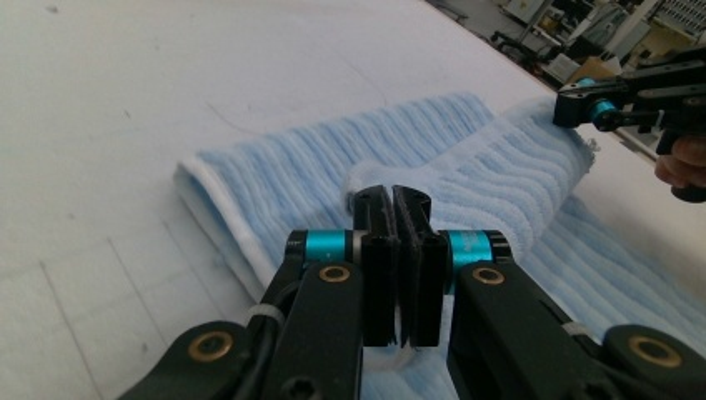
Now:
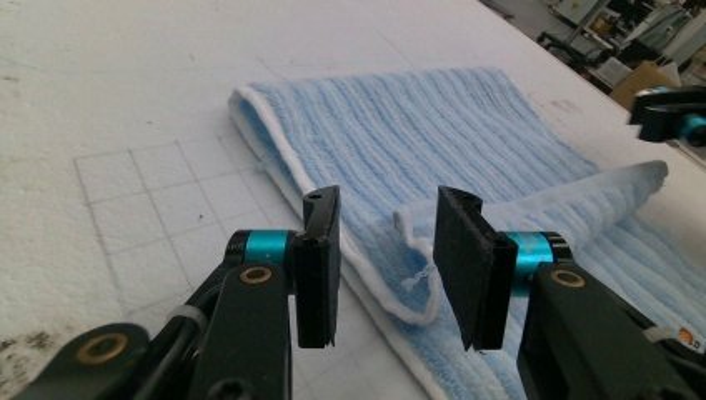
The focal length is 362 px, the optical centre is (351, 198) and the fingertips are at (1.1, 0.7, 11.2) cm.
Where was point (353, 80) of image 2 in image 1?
[322, 129]
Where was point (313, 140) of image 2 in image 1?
[280, 216]
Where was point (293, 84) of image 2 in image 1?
[251, 145]
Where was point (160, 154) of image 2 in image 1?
[86, 261]
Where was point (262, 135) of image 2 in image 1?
[218, 219]
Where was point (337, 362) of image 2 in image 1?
out of view
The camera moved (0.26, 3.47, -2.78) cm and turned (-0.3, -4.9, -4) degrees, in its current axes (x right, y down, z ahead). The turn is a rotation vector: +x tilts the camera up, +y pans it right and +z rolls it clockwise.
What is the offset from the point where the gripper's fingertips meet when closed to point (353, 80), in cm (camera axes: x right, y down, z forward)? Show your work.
Match in image 1: (322, 129)
Lens distortion: small
Without the rotation = (322, 129) rotated by (0.3, 4.9, 4) degrees = (358, 126)
Parallax in y = 126 - 80 = 46 px
Pixels from centre = 126 - 198 = -72 px
Depth = (focal length * move down - pixels from centre * move ahead) / parallax = (362 * 3.47 - (-72) * (-2.78)) / 46 = (1256.14 - 200.16) / 46 = 1055.98 / 46 = 23.0 cm
Right of the camera = (x - centre x) * depth / focal length = (353 - 351) * 23.0 / 362 = 0.1 cm
Down from the camera = (y - centre y) * depth / focal length = (80 - 198) * 23.0 / 362 = -7.5 cm
From the fingertips = (right, down, depth) - fingertips = (0.1, -7.5, 23.0) - (1.1, 0.7, 11.2) = (-1.0, -8.2, 11.8) cm
Is that point where the fingertips would close? no
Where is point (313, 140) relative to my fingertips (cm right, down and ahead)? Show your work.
Match in image 1: (280, 216)
Lens distortion: small
Without the rotation = (280, 216) rotated by (0.3, 4.9, 4) degrees = (311, 210)
Parallax in y = 210 - 140 = 70 px
Pixels from centre = 210 - 198 = 12 px
Depth = (focal length * move down - pixels from centre * move ahead) / parallax = (362 * 3.47 - 12 * (-2.78)) / 70 = (1256.14 - (-33.36)) / 70 = 1289.5 / 70 = 18.4 cm
Right of the camera = (x - centre x) * depth / focal length = (313 - 351) * 18.4 / 362 = -1.9 cm
Down from the camera = (y - centre y) * depth / focal length = (140 - 198) * 18.4 / 362 = -2.9 cm
From the fingertips = (right, down, depth) - fingertips = (-1.9, -2.9, 18.4) - (1.1, 0.7, 11.2) = (-3.0, -3.6, 7.2) cm
Is that point where the fingertips would close? no
